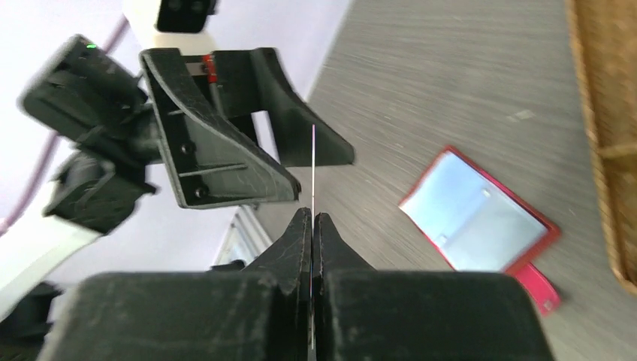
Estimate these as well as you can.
Query: How far into the scene is point (419, 260), counting from the camera?
A) 94.5 centimetres B) 40.5 centimetres C) 144.3 centimetres D) 61.9 centimetres
Result: B
Query: I'm trying to figure out how much farther back point (546, 235) is than point (182, 189). Any idea?
A) 6.0 centimetres B) 9.9 centimetres
Result: B
Query: How far is point (232, 60) from me, looking through this camera?
A) 13.6 centimetres B) 24.7 centimetres C) 7.5 centimetres
Result: B
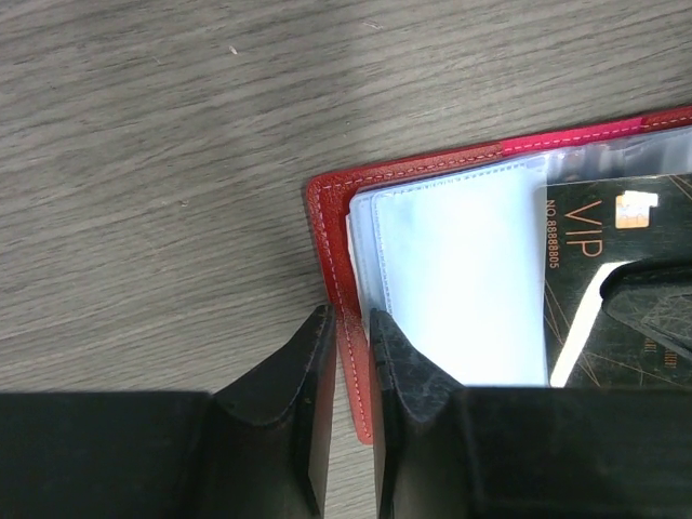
Query: How far into the scene is point (25, 208), counting from the camera?
A) 3.4 centimetres B) 24.1 centimetres C) 12.5 centimetres D) 6.5 centimetres
Result: C
Query: How far is point (223, 235) from me, looking through this camera?
A) 43.0 centimetres B) 13.6 centimetres C) 76.3 centimetres D) 24.2 centimetres
Result: B
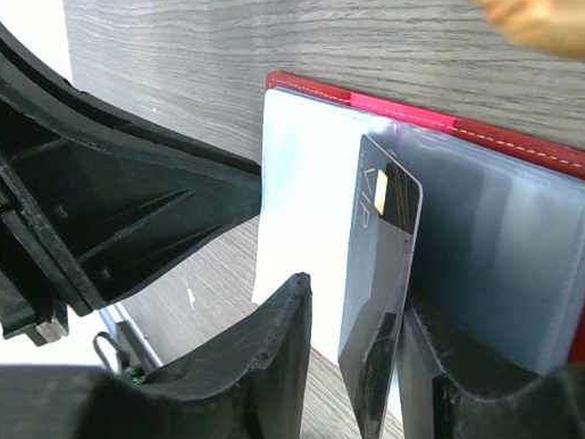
Query: How far into the scene is point (445, 307), counting from the camera?
A) 13.0 centimetres B) 8.1 centimetres
Result: A
Query: How far is point (516, 396) from me, looking through this camera?
A) 2.6 centimetres B) 3.9 centimetres
Result: B
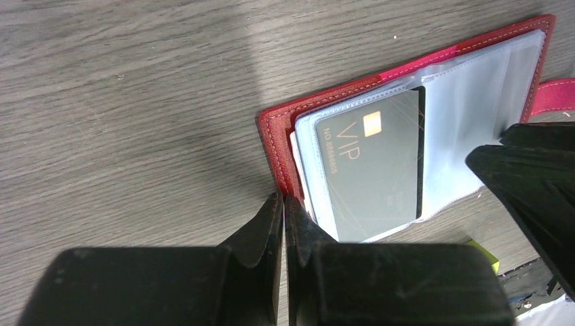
Query: How far into the scene is point (430, 103), counting from the camera?
A) 3.8 centimetres B) 14.3 centimetres C) 7.4 centimetres D) 27.6 centimetres
Result: B
Query: How far is point (385, 255) from me, looking through this camera?
A) 0.5 centimetres B) 0.9 centimetres C) 3.3 centimetres D) 1.7 centimetres
Result: C
